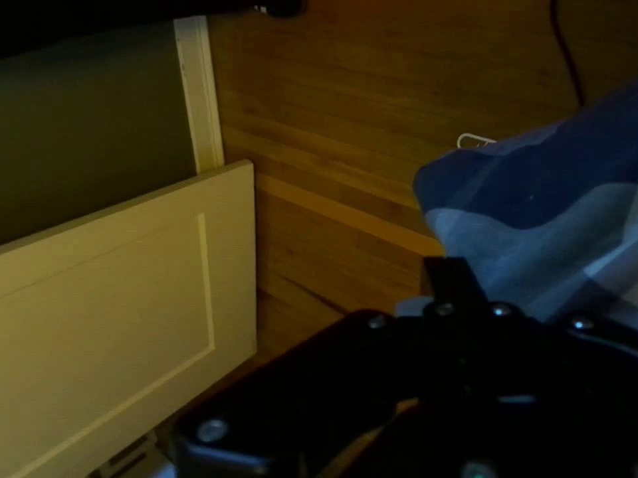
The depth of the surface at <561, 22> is 0.85 meters.
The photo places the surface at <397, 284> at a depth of 1.41 meters.
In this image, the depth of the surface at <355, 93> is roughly 1.24 meters.
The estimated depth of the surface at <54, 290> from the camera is 1.29 meters.
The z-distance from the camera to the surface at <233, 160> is 1.71 meters.
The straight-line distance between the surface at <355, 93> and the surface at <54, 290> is 0.91 meters.
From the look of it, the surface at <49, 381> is 1.41 meters from the camera.
